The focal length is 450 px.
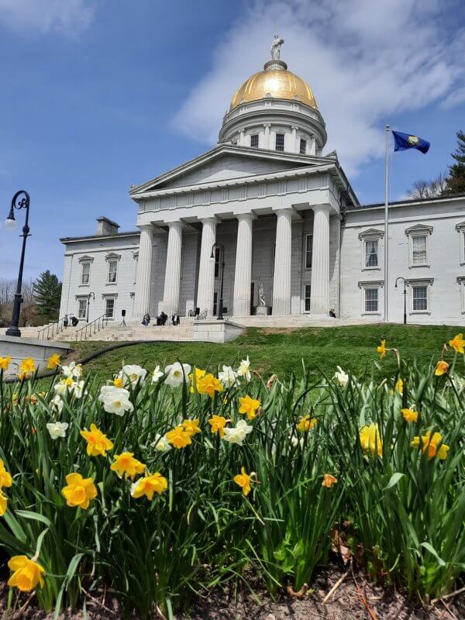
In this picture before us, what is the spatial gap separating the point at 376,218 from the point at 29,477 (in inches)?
1611

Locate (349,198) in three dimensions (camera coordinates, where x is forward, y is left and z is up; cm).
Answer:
(4409, -1144, 1084)

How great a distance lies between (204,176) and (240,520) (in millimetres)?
43063

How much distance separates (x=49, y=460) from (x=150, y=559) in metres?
0.71

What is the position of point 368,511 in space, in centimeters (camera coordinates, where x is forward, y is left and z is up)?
(246, -74, -109)

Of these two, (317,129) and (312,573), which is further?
(317,129)

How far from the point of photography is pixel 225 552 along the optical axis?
2652mm

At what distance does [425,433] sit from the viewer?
8.01 feet

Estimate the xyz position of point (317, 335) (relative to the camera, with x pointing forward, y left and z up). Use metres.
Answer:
(25.97, -4.87, -1.49)

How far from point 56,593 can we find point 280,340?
24059mm

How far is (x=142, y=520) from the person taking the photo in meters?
2.22

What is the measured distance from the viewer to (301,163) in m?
38.7

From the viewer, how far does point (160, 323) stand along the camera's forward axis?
38.6 metres

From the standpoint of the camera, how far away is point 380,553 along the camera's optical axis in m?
2.51

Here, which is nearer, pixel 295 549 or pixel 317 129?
pixel 295 549

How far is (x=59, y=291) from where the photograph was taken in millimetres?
78750

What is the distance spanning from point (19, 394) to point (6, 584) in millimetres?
1292

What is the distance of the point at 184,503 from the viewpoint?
7.96 ft

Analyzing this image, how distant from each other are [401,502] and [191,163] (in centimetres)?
4368

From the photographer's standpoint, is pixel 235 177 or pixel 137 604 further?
pixel 235 177

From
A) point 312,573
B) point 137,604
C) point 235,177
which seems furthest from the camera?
point 235,177

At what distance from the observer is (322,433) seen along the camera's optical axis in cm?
330

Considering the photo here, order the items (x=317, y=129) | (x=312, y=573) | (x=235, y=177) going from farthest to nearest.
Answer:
(x=317, y=129), (x=235, y=177), (x=312, y=573)
